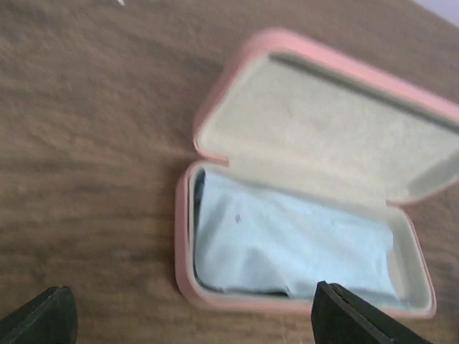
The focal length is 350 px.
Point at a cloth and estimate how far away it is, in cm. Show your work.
Pixel: (265, 240)
Edges: (292, 296), (300, 199)
Span in the image = sqrt((300 - 292)^2 + (296 - 199)^2) = 97 px
True span ≈ 5.3 cm
Depth = focal length * true span / span in the image = 350 * 5.3 / 97 = 19.1 cm
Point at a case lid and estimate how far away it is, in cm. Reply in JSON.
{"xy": [302, 118], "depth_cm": 17.2}
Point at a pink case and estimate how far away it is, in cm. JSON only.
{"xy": [448, 121], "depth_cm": 16.7}
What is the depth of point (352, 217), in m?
0.208
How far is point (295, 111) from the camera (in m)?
0.168
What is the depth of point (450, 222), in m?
0.278
